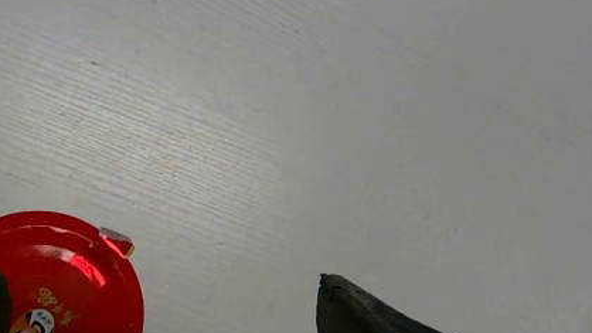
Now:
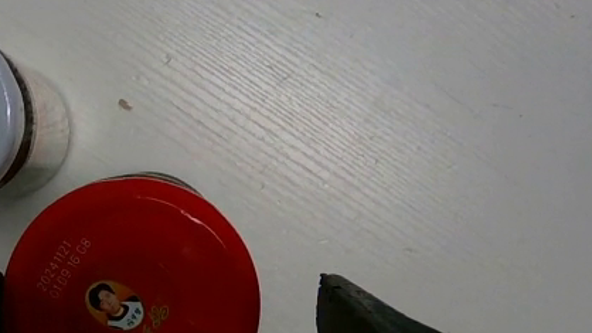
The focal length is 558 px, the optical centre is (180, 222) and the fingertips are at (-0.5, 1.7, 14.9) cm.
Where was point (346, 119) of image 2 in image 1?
[139, 146]
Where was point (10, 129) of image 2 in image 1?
out of view
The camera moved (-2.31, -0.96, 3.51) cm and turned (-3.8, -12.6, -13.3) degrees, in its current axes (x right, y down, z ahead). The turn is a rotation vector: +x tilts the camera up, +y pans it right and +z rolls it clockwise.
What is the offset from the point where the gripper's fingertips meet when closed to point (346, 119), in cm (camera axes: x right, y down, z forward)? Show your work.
In image 1: (139, 146)
Lens distortion: small
With the camera's turn undone = (139, 146) rotated by (3.8, 12.6, 13.3) degrees = (285, 114)
Parallax in x = 285 − 346 = -61 px
Pixels from centre = 285 − 180 = 105 px
Depth = (focal length × move right − pixels from centre × move ahead) ÷ parallax = (558 × (-2.31) − 105 × 3.51) ÷ (-61) = (-1288.98 − 368.55) ÷ (-61) = -1657.53 ÷ (-61) = 27.2 cm
Right of the camera = (x − centre x) × depth ÷ focal length = (346 − 180) × 27.2 ÷ 558 = 8.1 cm
Down from the camera = (y − centre y) × depth ÷ focal length = (119 − 222) × 27.2 ÷ 558 = -5.0 cm
Offset = (right, down, depth) − fingertips = (8.1, -5.0, 27.2) − (-0.5, 1.7, 14.9) = (8.6, -6.7, 12.3) cm
If I closed now, would that point be between the fingertips? no
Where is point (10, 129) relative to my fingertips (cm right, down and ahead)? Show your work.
In image 1: out of view, so can't triangulate
Estimated depth ≈ 17.5 cm
Right of the camera = (x − centre x) × depth ÷ focal length = (10 − 180) × 17.5 ÷ 558 = -5.3 cm
Down from the camera = (y − centre y) × depth ÷ focal length = (129 − 222) × 17.5 ÷ 558 = -2.9 cm
Offset = (right, down, depth) − fingertips = (-5.3, -2.9, 17.5) − (-0.5, 1.7, 14.9) = (-4.8, -4.6, 2.6) cm
If I closed now, would that point be between the fingertips? no
